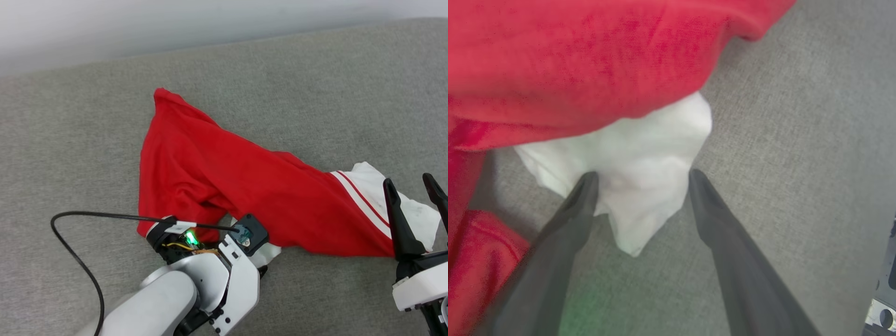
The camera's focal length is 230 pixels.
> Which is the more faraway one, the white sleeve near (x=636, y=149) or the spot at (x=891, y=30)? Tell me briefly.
The spot at (x=891, y=30) is deeper.
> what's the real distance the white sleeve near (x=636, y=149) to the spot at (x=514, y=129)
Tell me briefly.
It comes to 4.4 cm.
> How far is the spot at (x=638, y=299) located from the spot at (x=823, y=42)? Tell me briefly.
Straight line: 17.4 cm.
